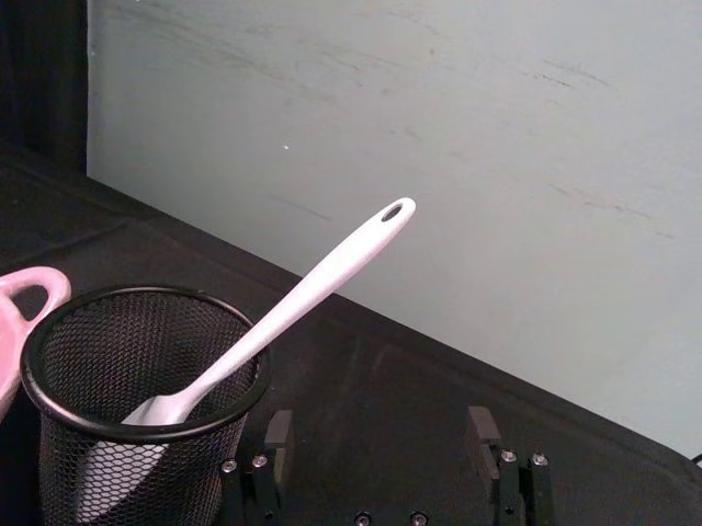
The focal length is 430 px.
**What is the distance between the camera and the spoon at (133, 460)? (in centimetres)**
14.6 centimetres.

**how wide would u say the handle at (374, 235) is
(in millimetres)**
12 millimetres.

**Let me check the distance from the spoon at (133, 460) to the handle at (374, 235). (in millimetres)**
118 millimetres.

